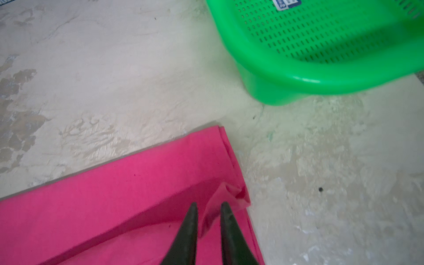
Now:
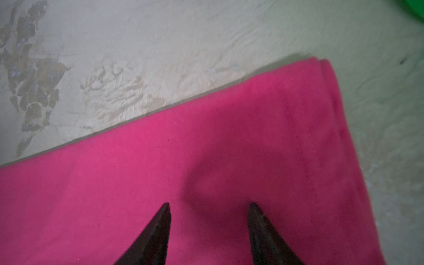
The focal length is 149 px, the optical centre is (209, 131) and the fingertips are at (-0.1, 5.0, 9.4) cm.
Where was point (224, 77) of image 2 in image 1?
[170, 125]
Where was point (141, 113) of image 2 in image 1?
[111, 150]
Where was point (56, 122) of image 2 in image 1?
[28, 163]
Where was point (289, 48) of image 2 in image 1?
[205, 110]
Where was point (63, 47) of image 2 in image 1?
[46, 104]
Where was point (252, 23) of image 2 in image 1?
[186, 96]
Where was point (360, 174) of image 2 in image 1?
[242, 176]
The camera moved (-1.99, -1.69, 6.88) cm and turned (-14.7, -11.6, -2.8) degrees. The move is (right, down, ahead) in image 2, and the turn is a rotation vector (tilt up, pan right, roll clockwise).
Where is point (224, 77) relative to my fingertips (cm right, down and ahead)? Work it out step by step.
In image 1: (170, 125)
Lens distortion: small
Corrected for the turn = (170, 125) rotated by (14.7, 11.6, 2.8) degrees = (201, 85)
Shift in x = 201 - 224 = -23 px
Pixels from centre = 201 - 209 = -8 px
Depth = (focal length * move right - pixels from centre * move ahead) / shift = (149 * (-1.99) - (-8) * 6.88) / (-23) = (-296.51 - (-55.04)) / (-23) = -241.47 / (-23) = 10.5 cm
Right of the camera ~ 1.0 cm
Down from the camera ~ -3.5 cm
Offset = (right, down, depth) - fingertips = (1.0, -3.5, 10.5) - (-0.1, 5.0, 9.4) = (1.1, -8.5, 1.1) cm
If I closed now, would that point be between the fingertips? no
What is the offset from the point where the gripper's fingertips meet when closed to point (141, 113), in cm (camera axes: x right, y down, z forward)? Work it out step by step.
In image 1: (111, 150)
Lens distortion: small
Corrected for the turn = (111, 150) rotated by (14.7, 11.6, 2.8) degrees = (150, 108)
Shift in x = 150 - 141 = 9 px, too small to triangulate
Depth ~ 12.8 cm
Right of the camera ~ -5.9 cm
Down from the camera ~ -1.4 cm
Offset = (right, down, depth) - fingertips = (-5.9, -1.4, 12.8) - (-0.1, 5.0, 9.4) = (-5.8, -6.4, 3.4) cm
If I closed now, would that point be between the fingertips? no
